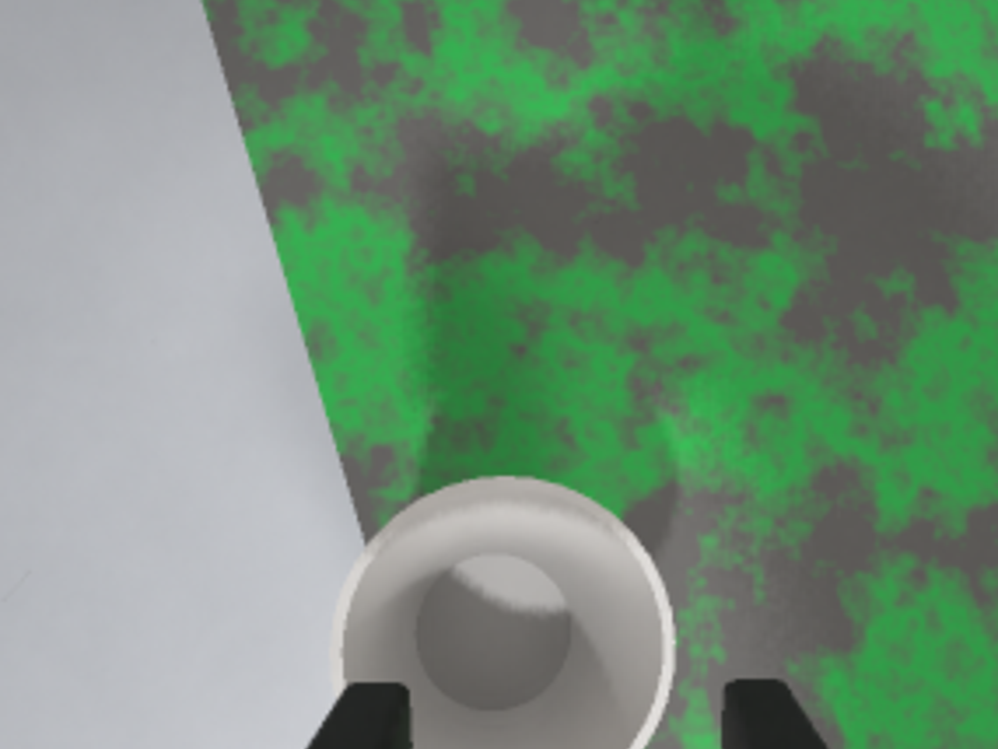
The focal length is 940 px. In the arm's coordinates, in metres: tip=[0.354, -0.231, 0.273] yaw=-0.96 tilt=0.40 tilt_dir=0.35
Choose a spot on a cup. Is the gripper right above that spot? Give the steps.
Cup: pixel (509, 645)
Where the gripper would land: (506, 646)
Gap right in the image ≈ 0.001 m
Gap up in the image ≈ 0.000 m
Image right, in the arm's axes = (cos(yaw), sin(yaw)) = (cos(-0.96), sin(-0.96)) = (0.574, -0.819)
Image up, in the arm's axes = (-sin(yaw), cos(yaw)) = (0.819, 0.574)
Move = gap right × image right + gap up × image up = 0.001 × (0.574, -0.819) + 0.000 × (0.819, 0.574) = (0.001, -0.001) m
New position = tip + move = (0.354, -0.231) + (0.001, -0.001) = (0.355, -0.232) m
Distance to move = √(0.001² + (-0.001)²) = 0.001 m
Lined up (within 0.02 m)? 0.001 < 0.02, so yes
